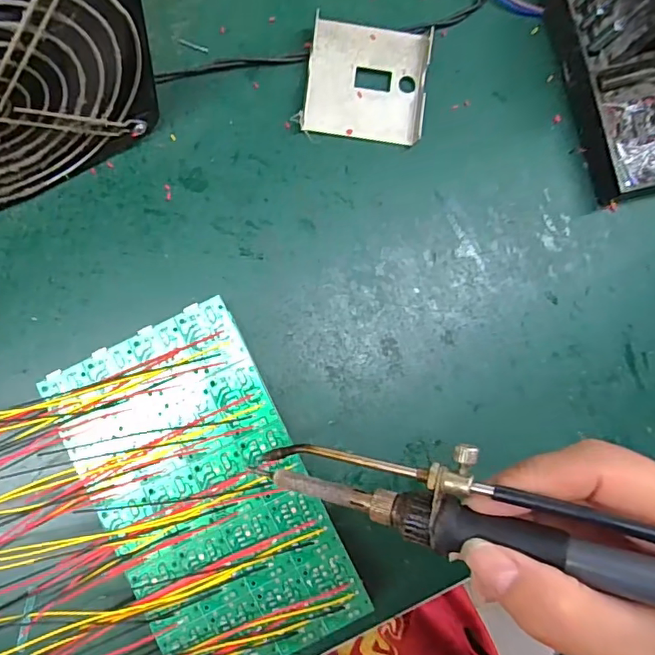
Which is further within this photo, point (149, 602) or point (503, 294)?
point (503, 294)

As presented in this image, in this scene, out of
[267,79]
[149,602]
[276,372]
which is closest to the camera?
[149,602]

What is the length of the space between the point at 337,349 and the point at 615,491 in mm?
156

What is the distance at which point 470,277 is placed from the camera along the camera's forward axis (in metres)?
0.328

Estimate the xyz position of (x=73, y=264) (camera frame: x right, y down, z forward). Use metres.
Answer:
(-0.146, -0.036, 0.277)

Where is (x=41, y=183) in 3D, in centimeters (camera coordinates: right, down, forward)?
(-15.9, -8.0, 27.0)

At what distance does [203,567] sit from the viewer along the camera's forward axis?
0.778 ft

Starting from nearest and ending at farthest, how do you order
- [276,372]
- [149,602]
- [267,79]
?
1. [149,602]
2. [276,372]
3. [267,79]

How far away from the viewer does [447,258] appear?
32.7 cm

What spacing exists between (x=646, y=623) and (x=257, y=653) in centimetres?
16.0

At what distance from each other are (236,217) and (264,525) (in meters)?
0.172

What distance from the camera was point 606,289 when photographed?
1.136ft

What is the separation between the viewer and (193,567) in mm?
236

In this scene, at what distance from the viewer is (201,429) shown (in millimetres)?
250

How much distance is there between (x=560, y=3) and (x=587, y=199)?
11.4 cm

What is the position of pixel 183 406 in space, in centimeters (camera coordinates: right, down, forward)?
(-7.4, 4.0, 25.0)

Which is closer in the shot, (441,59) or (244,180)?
(244,180)

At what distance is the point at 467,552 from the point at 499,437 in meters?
0.143

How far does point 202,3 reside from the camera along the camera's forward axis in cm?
32.2

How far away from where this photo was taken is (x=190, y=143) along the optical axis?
30.4 cm

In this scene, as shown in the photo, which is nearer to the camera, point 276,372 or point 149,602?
point 149,602

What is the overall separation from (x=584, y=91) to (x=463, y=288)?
0.133 meters

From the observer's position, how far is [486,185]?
343mm
